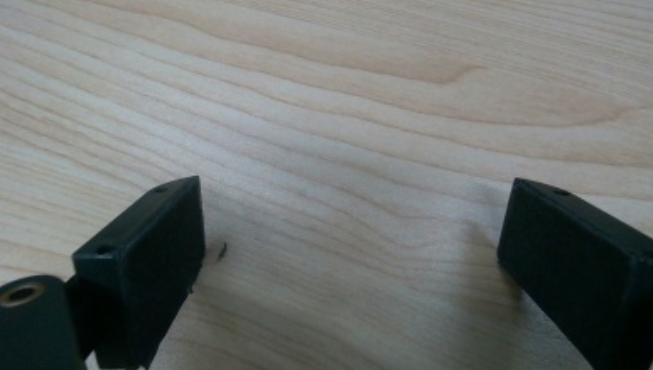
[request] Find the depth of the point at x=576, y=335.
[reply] 7.2 centimetres
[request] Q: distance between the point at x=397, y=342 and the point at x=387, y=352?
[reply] 0.4 centimetres
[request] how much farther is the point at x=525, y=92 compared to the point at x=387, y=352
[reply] 3.5 centimetres
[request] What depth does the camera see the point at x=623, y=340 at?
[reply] 6.4 centimetres
